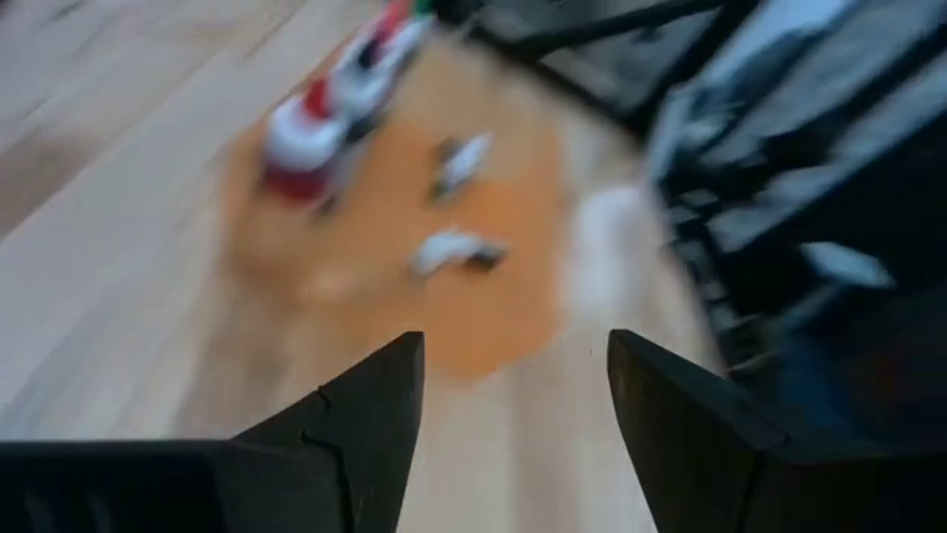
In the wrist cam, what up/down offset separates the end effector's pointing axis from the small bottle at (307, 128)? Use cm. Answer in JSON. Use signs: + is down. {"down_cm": -4.3}
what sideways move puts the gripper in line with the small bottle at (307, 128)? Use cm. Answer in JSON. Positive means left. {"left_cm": 8.2}
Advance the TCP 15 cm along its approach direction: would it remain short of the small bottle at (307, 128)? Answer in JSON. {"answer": false}
